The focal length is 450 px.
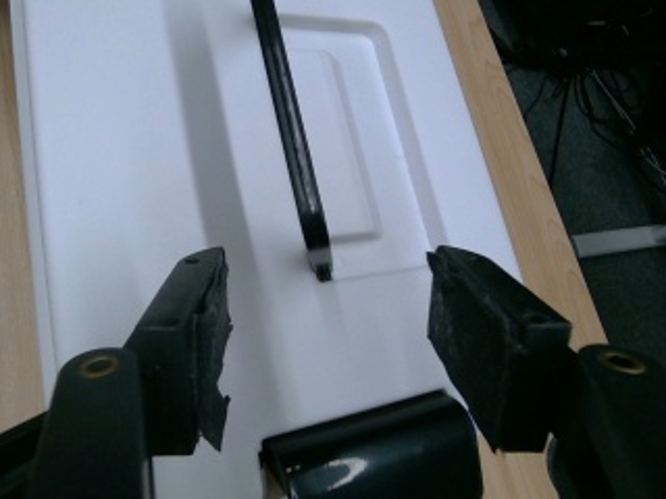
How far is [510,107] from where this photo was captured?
0.451 m

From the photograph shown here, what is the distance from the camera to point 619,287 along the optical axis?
4.553 ft

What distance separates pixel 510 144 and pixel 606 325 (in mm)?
1114

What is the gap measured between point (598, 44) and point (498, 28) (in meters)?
0.300

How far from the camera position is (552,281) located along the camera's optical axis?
406 mm

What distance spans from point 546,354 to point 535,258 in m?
0.361

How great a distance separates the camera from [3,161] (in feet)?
0.836

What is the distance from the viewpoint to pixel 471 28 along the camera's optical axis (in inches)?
18.17

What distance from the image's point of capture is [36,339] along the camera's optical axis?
23.5cm

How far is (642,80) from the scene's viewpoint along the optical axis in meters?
1.700

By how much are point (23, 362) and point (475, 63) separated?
44.5 centimetres

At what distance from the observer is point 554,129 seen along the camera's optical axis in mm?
1477

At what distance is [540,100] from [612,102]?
320 mm

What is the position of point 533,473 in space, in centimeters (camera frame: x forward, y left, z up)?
(34.3, -14.5, -16.3)

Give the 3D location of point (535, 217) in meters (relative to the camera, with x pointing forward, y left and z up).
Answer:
(0.421, -0.179, 0.029)

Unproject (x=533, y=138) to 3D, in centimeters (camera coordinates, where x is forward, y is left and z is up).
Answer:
(142.9, -60.4, 33.8)

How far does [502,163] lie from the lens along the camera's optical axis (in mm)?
424
